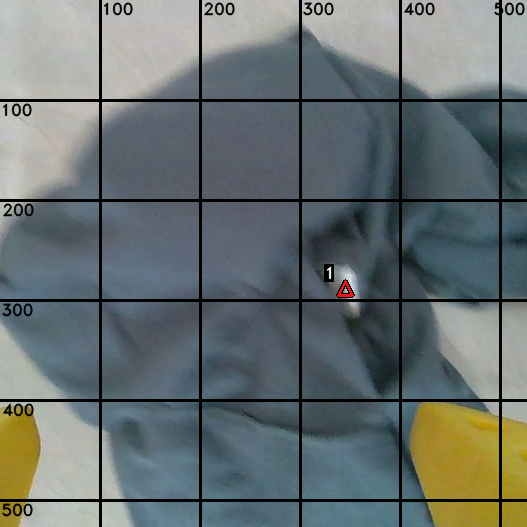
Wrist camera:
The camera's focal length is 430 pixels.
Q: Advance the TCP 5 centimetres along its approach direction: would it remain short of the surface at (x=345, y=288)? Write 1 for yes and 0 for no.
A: 1
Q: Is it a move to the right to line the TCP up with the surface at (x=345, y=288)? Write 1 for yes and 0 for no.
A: 1
